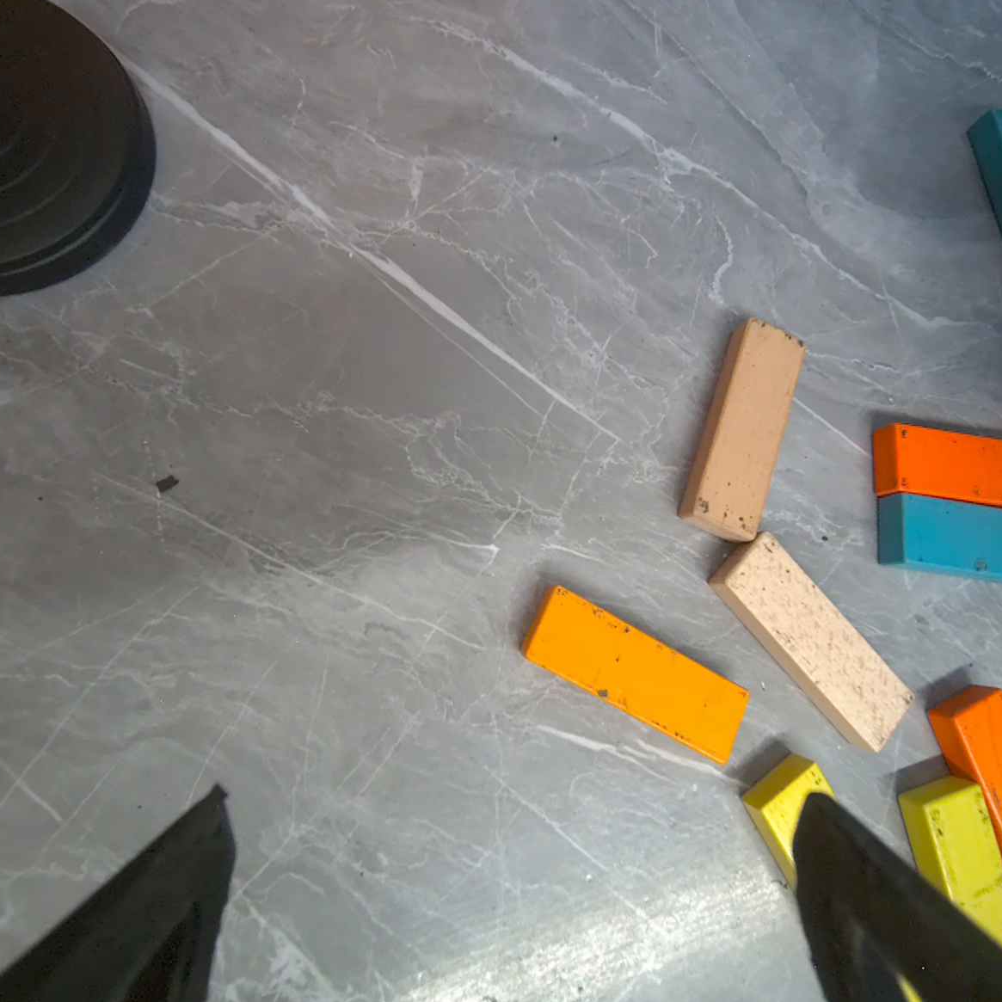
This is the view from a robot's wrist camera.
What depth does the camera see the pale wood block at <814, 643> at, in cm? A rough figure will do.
The camera is 23 cm from the pale wood block at <814, 643>.
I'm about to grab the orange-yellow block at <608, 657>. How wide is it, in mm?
I'd say 27 mm.
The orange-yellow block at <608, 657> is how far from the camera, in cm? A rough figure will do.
Roughly 22 cm.
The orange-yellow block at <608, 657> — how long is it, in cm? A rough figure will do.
9 cm end to end.
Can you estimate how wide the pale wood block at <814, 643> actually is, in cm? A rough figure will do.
Somewhere near 3 cm.
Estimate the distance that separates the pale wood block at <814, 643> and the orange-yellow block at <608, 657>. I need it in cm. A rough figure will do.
Somewhere around 9 cm.
